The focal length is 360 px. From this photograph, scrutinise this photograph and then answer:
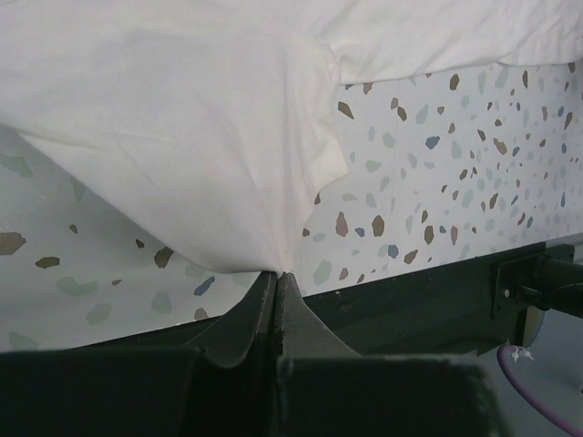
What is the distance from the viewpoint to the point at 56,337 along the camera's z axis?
0.632ft

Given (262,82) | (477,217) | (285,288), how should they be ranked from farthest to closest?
(477,217) → (262,82) → (285,288)

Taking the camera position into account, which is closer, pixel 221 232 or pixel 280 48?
pixel 221 232

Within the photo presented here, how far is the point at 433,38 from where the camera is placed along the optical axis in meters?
0.306

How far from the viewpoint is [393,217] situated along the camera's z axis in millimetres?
316

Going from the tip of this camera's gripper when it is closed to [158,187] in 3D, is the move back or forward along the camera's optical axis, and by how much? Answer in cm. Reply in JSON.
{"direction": "forward", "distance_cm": 4.2}

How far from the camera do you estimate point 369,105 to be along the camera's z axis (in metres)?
0.281

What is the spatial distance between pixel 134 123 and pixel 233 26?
0.276 ft

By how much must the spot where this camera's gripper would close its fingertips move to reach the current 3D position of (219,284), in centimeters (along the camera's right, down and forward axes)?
(-4.4, 1.8, 9.0)

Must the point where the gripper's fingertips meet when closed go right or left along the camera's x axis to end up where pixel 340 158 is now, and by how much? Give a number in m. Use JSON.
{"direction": "right", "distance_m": 0.041}

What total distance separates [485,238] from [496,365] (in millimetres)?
181

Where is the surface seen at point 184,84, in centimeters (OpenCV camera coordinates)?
(-6.4, -7.8, 20.1)

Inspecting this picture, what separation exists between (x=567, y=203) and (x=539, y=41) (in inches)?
9.26

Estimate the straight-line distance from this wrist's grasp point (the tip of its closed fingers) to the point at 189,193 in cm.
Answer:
8.0

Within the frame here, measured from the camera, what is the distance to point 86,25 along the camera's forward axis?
17.4cm

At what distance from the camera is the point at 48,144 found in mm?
171

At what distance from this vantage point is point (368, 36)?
269mm

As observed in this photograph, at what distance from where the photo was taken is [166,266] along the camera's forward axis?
0.218 meters

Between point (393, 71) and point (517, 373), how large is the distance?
45.6cm

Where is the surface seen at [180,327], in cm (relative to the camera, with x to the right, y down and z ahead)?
(-7.5, 6.8, 22.9)

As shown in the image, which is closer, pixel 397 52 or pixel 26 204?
pixel 26 204

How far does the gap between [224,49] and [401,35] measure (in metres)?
0.157

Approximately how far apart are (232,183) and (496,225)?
1.102 feet

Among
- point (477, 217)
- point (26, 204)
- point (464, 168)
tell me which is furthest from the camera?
point (477, 217)

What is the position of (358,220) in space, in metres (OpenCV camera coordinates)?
(0.051, -0.001, 0.295)

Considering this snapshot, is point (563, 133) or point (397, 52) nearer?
point (397, 52)

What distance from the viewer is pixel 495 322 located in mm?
434
